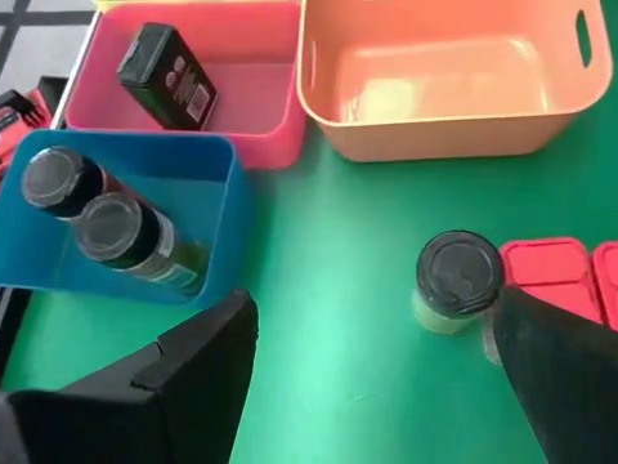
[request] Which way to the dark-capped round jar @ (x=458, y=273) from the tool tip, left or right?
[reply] Right.
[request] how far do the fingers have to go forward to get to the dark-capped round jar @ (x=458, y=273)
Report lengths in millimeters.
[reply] 99 mm.
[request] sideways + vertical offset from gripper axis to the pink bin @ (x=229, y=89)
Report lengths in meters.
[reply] Left: 0.115 m and up: 0.052 m.
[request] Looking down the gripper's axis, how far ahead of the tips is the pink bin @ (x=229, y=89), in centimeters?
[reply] 33.2 cm.
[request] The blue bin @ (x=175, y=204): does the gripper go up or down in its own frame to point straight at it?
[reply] Down.
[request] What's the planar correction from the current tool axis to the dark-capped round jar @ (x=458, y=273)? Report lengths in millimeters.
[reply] Right: 53 mm and down: 36 mm.
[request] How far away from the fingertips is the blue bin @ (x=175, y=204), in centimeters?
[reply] 31.0 cm.
